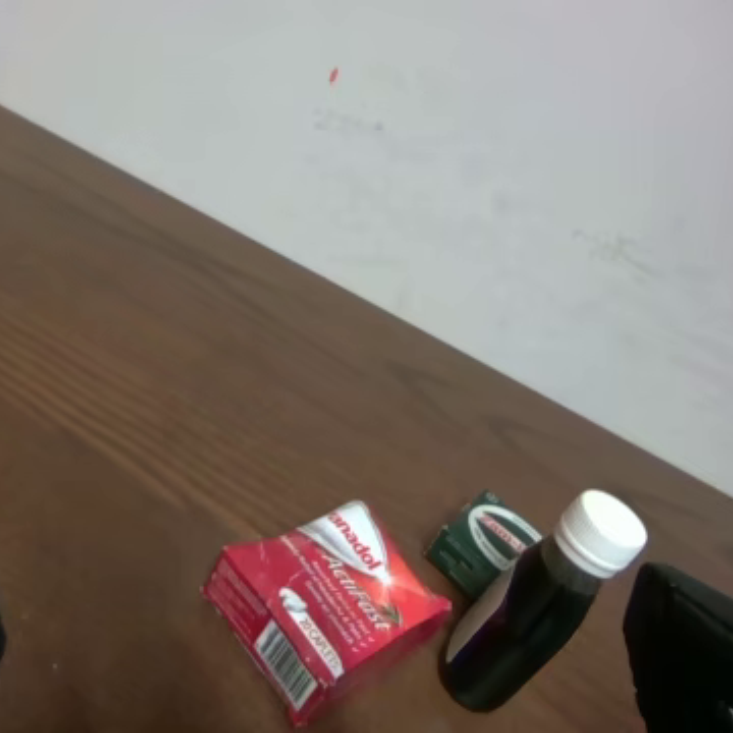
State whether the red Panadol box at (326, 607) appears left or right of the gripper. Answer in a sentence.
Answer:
Relative to the end effector, the red Panadol box at (326, 607) falls on the right.
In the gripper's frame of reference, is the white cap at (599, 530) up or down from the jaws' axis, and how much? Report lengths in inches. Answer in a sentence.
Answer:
In the end effector's frame, the vertical correction needed to align with the white cap at (599, 530) is 3.9 in down.
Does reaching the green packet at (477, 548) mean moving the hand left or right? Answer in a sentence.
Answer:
To reach the green packet at (477, 548), the hand has to go right.
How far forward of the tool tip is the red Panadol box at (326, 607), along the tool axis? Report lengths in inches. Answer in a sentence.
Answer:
Counting only the direction the gripper points, the red Panadol box at (326, 607) is ahead of the jaw tips by 5.0 in.
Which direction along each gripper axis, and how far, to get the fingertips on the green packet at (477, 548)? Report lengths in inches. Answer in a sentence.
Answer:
Using the gripper's own axes, the move from the fingertips to the green packet at (477, 548) is 3.8 in right, 6.7 in down and 8.1 in forward.
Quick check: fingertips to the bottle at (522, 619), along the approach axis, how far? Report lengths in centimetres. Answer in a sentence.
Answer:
Counting only the direction the gripper points, the bottle at (522, 619) is ahead of the jaw tips by 13.0 cm.
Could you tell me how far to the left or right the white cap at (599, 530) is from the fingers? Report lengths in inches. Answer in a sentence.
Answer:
With respect to the gripper tips, the lateral displacement of the white cap at (599, 530) is 4.7 in right.
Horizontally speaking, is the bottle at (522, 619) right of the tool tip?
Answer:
yes
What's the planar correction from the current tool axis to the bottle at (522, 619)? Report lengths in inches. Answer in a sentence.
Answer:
In the tool frame, pointing the fingers straight at the bottle at (522, 619) calls for a shift of 3.7 in right and 5.6 in down.
